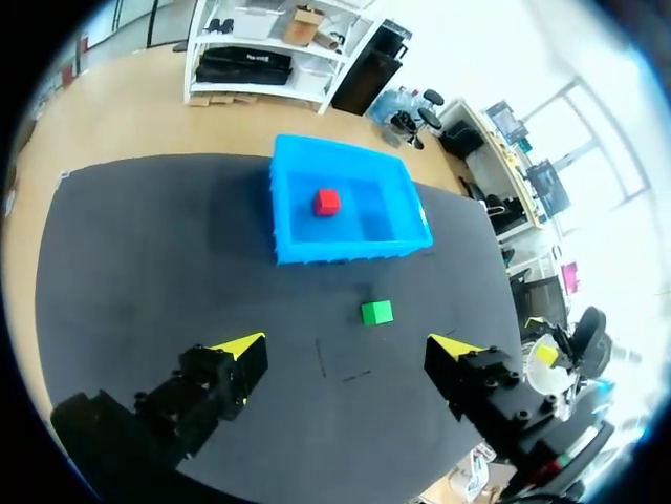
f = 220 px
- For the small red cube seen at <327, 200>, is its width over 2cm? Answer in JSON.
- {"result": true}
